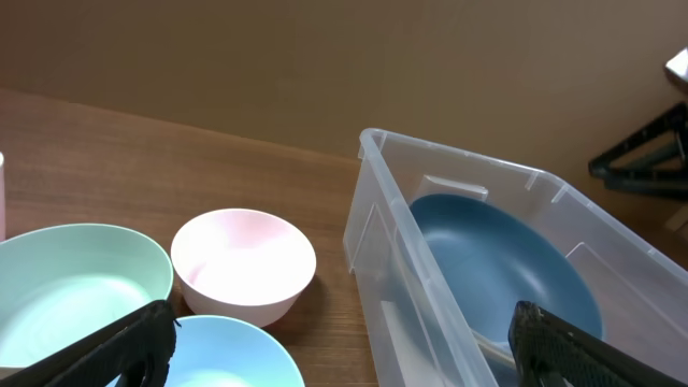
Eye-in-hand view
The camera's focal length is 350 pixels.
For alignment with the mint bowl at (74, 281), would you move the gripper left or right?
left
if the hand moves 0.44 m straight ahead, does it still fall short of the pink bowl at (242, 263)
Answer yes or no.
no
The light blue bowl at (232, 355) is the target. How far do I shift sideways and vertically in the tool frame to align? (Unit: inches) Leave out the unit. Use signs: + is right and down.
(-3, 5)
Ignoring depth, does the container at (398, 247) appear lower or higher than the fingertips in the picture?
higher
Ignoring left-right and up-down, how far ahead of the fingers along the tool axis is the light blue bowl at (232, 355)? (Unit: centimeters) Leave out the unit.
9
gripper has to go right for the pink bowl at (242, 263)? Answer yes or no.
no
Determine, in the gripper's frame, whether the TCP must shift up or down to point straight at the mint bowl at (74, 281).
down
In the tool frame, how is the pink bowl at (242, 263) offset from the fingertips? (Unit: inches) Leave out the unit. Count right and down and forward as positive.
(-4, 5, 8)
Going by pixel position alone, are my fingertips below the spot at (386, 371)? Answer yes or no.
no
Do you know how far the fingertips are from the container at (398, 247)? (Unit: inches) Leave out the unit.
6
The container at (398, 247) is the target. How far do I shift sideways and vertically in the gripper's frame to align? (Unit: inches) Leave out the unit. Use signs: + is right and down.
(2, 3)
